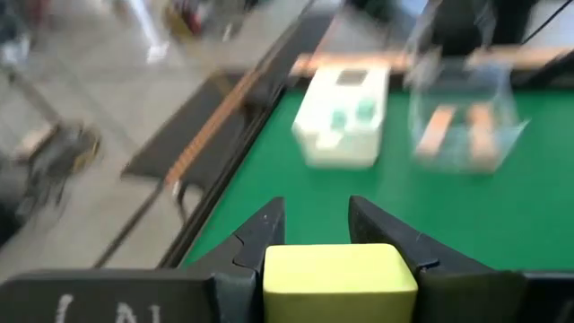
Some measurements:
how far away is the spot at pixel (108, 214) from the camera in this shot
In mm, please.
Estimated at 1847 mm.
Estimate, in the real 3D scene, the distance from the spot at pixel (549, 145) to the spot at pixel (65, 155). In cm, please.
Straight line: 305.5 cm.
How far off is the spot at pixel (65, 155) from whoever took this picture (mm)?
The spot at pixel (65, 155) sits about 2448 mm away.
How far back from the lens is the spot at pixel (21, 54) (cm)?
The spot at pixel (21, 54) sits about 345.8 cm away.
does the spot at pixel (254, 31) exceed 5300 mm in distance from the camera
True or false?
False.
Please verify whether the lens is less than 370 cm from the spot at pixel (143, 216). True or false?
True.
